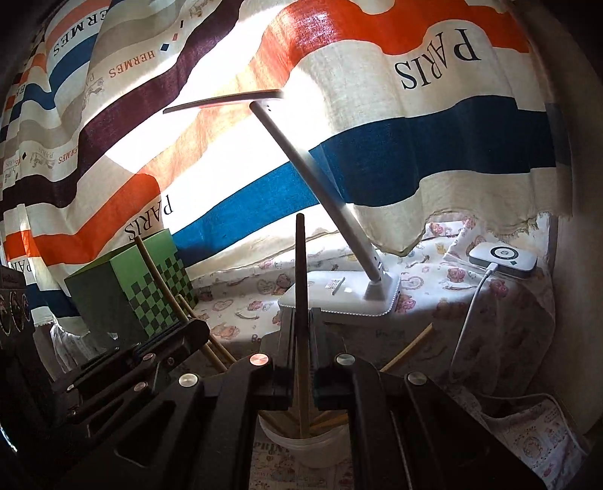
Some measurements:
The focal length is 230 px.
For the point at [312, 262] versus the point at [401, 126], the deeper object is the point at [312, 262].
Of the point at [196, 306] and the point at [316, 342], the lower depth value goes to the point at [316, 342].
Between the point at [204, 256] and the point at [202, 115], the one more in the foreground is the point at [202, 115].
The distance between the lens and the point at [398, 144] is 6.2 inches.
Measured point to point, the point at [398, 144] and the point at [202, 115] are 10.5 inches apart.
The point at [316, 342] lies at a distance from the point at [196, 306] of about 12.2 inches.
